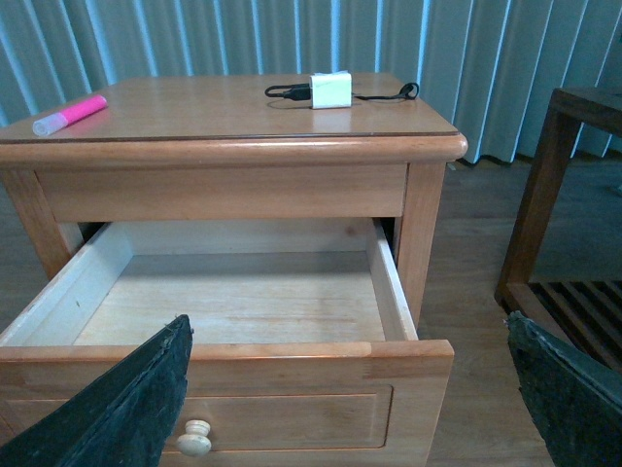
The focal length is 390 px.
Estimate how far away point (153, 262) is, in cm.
53.0
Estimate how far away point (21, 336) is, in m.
0.331
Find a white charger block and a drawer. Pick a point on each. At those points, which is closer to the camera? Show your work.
White charger block: at (331, 89), depth ≈ 44.6 cm
Drawer: at (312, 372), depth ≈ 26.6 cm
Compare the depths: 26.6 < 44.6
Answer: drawer
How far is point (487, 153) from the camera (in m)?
1.579
